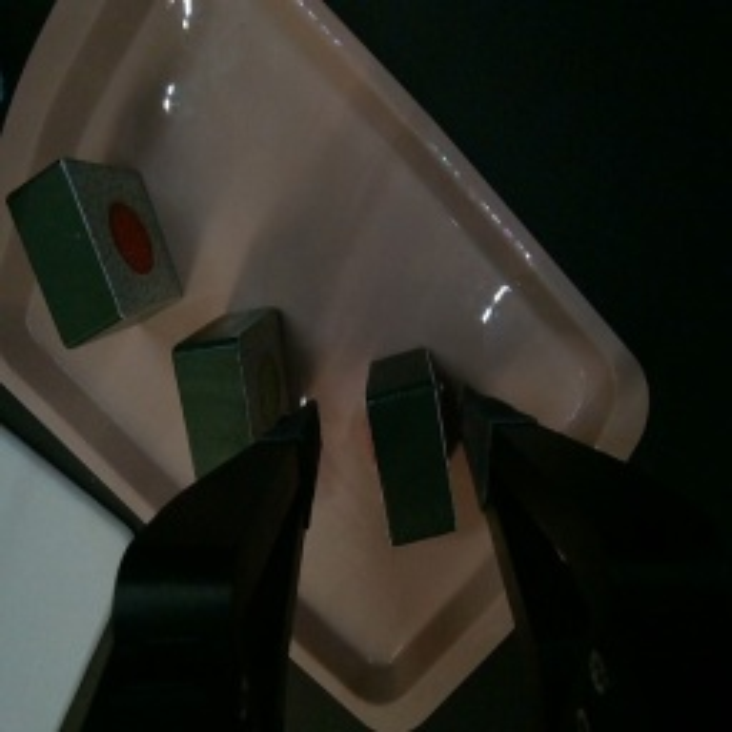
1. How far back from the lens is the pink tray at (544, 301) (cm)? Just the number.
15
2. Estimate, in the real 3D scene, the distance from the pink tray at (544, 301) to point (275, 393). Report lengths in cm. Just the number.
10
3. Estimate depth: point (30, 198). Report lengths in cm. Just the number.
12
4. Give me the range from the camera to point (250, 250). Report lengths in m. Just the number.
0.16
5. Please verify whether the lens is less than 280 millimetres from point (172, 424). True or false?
true
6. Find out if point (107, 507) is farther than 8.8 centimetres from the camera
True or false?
true
